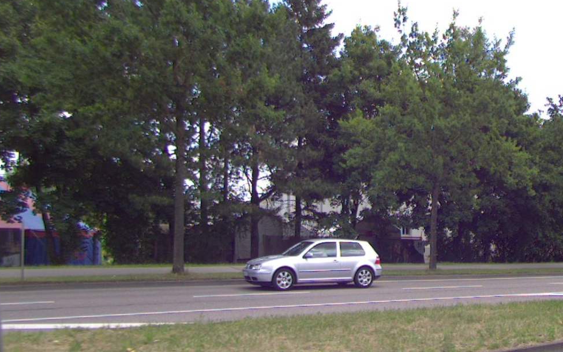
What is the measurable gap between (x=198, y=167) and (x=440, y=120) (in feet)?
53.5

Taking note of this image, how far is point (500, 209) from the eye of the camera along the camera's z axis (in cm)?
3020

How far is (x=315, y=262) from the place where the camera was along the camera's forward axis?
52.8ft

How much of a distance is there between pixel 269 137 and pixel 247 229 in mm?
9409

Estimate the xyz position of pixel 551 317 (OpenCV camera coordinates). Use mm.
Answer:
(3898, 1950, 7599)

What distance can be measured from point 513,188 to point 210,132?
676 inches

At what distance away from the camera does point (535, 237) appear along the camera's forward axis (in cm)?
3669

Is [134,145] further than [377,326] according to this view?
Yes

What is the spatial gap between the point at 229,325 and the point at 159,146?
805 inches

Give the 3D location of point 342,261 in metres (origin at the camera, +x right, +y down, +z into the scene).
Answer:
(1.76, 2.39, 16.40)

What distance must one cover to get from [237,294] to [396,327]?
636 centimetres

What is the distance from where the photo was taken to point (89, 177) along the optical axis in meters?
32.3

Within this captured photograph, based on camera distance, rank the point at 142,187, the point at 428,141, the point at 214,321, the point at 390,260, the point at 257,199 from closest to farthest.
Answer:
the point at 214,321
the point at 390,260
the point at 428,141
the point at 142,187
the point at 257,199

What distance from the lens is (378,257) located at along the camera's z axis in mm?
16798

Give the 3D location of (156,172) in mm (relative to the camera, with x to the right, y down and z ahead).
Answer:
(-5858, -80, 28942)

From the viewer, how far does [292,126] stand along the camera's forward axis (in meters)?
29.4

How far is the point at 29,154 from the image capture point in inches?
1301

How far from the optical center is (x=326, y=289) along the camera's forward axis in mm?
13626

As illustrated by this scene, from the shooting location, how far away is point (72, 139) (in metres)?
25.9

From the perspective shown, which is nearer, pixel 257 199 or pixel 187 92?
pixel 187 92

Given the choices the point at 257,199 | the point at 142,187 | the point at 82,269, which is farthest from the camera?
the point at 257,199

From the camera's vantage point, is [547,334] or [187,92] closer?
[547,334]

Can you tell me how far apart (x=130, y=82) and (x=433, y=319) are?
42.7 ft
